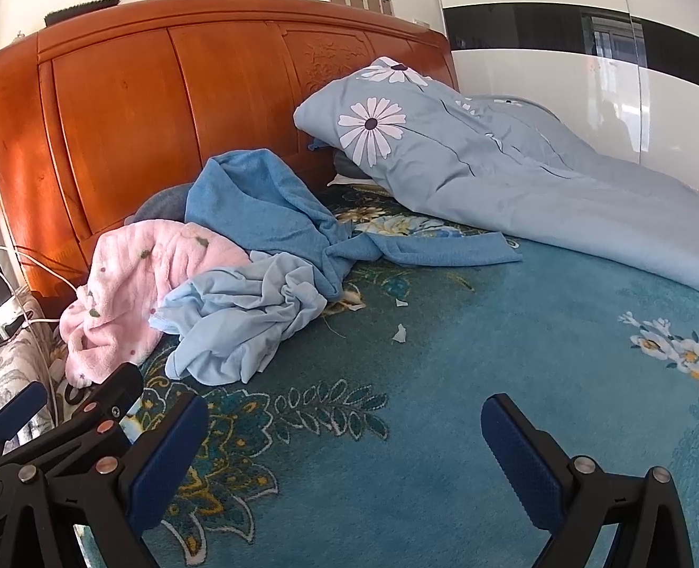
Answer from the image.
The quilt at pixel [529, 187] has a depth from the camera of 0.54 meters.
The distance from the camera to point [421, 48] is 1.07 meters.
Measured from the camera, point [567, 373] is 0.24 meters away.
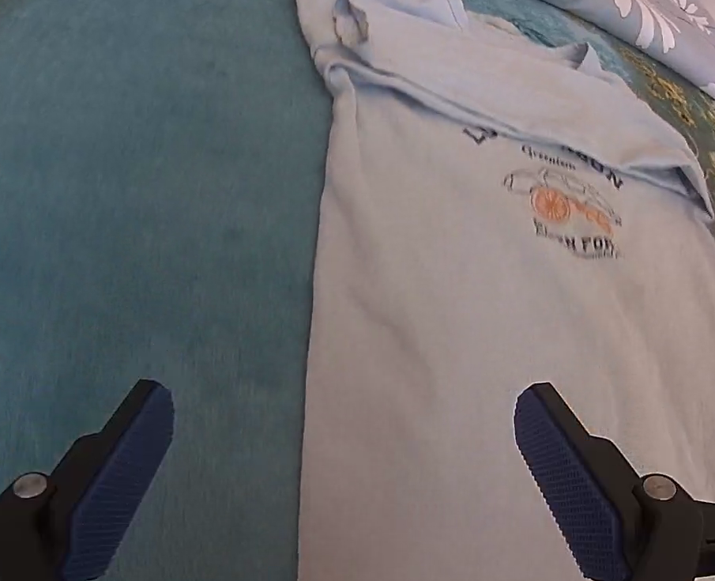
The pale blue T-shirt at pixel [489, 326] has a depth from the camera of 0.21 meters.
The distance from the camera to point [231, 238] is 0.19 meters.
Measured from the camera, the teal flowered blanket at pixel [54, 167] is 0.17 meters away.
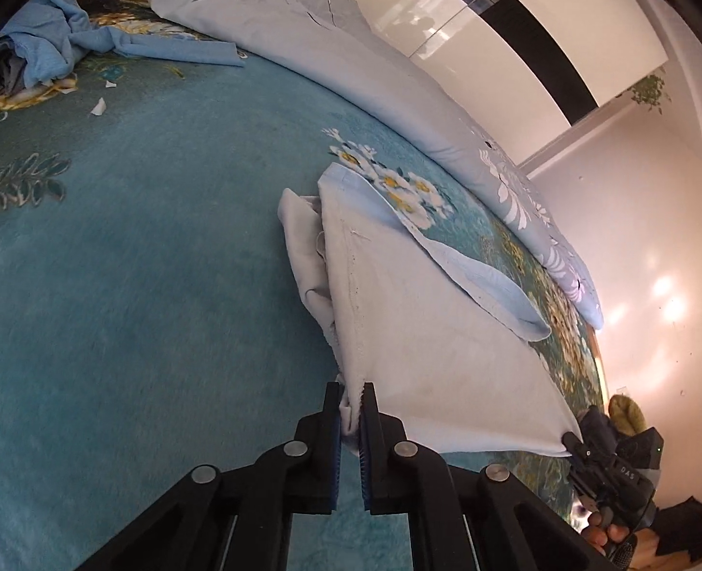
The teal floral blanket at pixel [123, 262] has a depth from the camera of 0.14 meters.
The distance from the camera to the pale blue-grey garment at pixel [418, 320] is 0.20 meters.
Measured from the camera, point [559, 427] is 0.24 meters away.
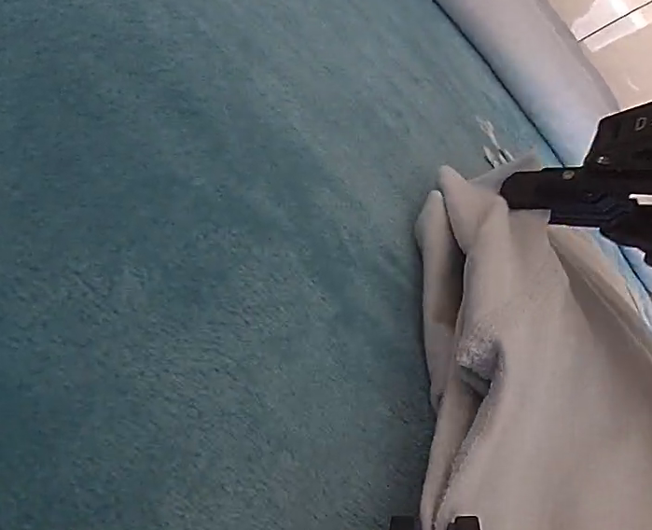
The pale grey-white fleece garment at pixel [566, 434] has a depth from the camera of 0.16 meters.
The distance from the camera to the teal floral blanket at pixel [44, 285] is 0.10 meters.
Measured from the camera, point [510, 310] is 0.18 meters away.
